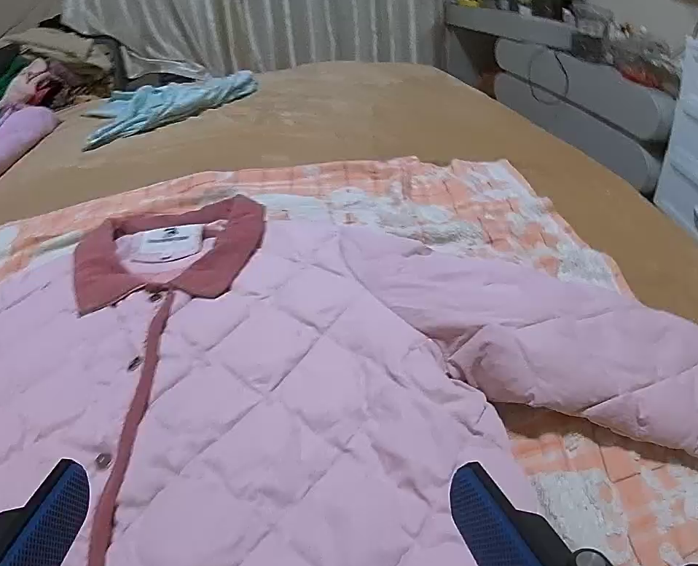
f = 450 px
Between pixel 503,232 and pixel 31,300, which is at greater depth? pixel 503,232
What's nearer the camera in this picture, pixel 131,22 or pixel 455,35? pixel 131,22
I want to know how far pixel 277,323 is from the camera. 0.37 meters
